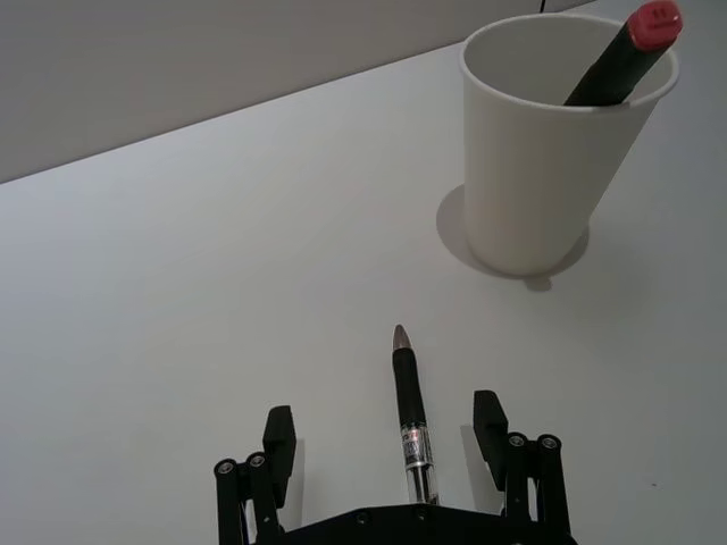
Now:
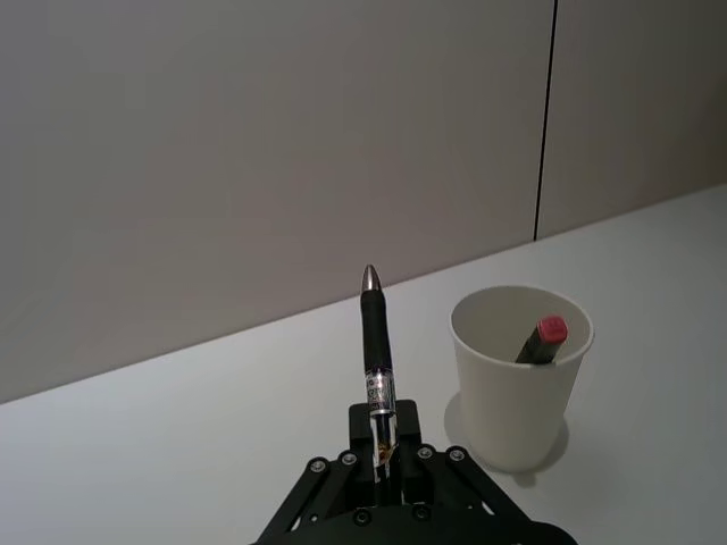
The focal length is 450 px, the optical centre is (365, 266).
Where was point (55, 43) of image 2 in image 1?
out of view
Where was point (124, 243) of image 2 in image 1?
out of view
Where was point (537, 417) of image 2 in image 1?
[572, 198]
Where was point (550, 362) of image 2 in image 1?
[620, 103]
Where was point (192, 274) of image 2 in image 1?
[79, 42]
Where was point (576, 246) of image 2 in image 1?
hidden
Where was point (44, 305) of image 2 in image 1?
out of view
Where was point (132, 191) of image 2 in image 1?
out of view
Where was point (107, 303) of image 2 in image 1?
out of view
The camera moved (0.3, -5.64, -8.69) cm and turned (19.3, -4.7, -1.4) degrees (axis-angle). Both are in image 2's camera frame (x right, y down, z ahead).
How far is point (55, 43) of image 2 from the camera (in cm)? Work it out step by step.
Match in image 1: out of view, so can't triangulate
Depth by eye ~ 32.8 cm
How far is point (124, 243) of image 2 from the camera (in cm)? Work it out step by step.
Match in image 1: out of view, so can't triangulate
Depth by eye ~ 41.2 cm
